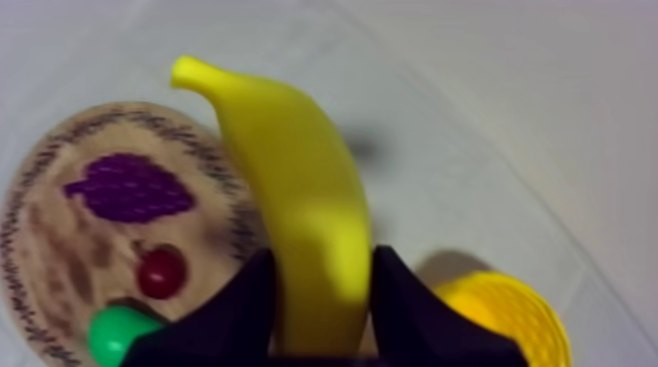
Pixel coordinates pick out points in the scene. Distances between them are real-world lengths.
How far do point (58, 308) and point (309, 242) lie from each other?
1.182 ft

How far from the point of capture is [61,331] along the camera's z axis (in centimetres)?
31.7

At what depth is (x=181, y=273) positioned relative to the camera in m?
0.329

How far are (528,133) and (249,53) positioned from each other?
0.340 m

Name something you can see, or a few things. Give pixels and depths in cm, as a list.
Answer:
- yellow banana (292, 177): 12.4 cm
- wooden board (59, 248): 33.6 cm
- yellow basket (514, 318): 35.5 cm

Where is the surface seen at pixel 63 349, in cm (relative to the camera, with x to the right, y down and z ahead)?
(-27.6, 17.0, 31.2)

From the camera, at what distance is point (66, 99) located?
0.361 metres

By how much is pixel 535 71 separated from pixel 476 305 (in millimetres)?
285

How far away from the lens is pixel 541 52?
39.9cm

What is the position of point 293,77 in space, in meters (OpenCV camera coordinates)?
(-0.038, -0.112, 0.405)

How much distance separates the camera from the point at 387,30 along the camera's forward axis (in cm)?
43.1

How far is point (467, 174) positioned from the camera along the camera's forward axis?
419 mm

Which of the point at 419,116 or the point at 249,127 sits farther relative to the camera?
the point at 419,116

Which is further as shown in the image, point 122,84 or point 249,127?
point 122,84

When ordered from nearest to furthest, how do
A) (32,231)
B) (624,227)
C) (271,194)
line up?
(271,194) → (32,231) → (624,227)

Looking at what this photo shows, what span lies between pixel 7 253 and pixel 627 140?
734 mm

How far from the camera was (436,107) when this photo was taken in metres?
0.426

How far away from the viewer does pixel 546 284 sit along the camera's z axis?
41.4cm
